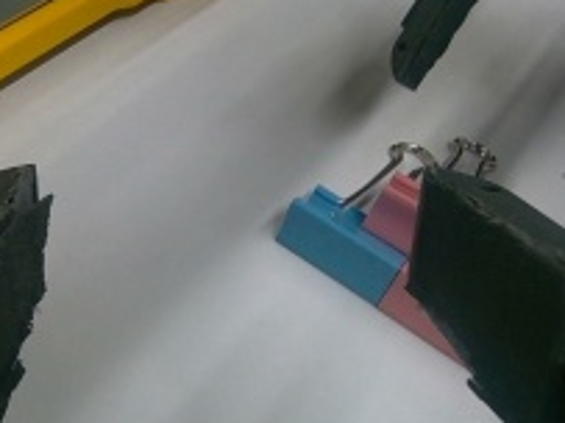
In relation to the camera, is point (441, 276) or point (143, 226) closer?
point (441, 276)

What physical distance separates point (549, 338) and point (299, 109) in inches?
7.94

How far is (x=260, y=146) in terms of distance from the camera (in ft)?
0.826

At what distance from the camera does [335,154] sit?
10.10 inches

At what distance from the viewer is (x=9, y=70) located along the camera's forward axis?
0.234 meters

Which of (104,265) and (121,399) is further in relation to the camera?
(104,265)

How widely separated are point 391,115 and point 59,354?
17.3 centimetres

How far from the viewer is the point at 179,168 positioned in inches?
9.31

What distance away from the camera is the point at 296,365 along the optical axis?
0.649ft

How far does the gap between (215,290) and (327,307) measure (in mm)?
38

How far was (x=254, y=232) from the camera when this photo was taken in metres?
0.225

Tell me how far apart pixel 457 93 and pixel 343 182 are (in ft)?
0.277

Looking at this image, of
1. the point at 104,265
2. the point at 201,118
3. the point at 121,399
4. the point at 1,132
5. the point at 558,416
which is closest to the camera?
the point at 558,416

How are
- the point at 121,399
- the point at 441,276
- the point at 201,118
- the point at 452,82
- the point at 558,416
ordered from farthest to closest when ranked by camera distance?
1. the point at 452,82
2. the point at 201,118
3. the point at 121,399
4. the point at 441,276
5. the point at 558,416

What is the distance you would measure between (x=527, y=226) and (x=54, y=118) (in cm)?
20.4

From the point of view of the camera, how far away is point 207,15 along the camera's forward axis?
299mm

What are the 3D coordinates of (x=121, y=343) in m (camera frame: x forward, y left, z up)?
(0.190, 0.052, -0.042)

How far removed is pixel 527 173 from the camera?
269mm

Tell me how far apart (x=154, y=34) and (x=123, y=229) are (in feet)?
0.379

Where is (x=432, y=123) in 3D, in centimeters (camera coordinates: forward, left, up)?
(27.8, -6.4, 3.9)

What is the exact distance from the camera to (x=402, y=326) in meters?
0.214

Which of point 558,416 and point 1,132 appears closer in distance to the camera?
point 558,416

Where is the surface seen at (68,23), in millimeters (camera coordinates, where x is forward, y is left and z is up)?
(252, 95, 84)
